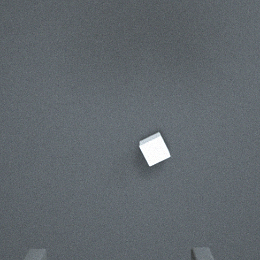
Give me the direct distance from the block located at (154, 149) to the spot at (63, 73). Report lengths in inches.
7.3

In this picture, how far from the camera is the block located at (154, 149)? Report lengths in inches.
17.3

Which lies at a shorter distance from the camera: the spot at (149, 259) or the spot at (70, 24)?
spot at (70, 24)

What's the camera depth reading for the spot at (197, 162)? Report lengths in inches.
18.7

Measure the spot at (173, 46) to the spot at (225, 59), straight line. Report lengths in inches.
3.2

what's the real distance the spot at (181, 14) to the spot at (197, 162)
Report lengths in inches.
9.1

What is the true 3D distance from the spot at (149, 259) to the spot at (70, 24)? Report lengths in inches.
16.3

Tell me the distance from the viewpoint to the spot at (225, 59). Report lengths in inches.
17.4

